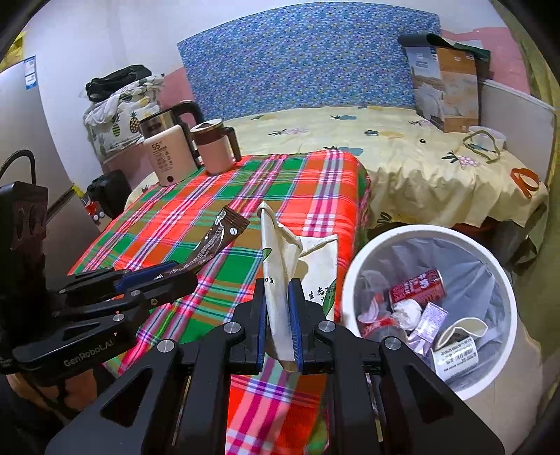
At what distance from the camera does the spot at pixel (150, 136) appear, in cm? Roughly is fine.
48 centimetres from the camera.
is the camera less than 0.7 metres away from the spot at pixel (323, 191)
Yes.
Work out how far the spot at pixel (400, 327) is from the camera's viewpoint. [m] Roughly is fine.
Around 0.20 metres.
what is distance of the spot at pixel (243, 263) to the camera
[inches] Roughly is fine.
Maybe 11 inches.
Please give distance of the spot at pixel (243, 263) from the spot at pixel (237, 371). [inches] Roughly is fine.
I get 8 inches.
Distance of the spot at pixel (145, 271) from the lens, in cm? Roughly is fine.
About 14 centimetres.
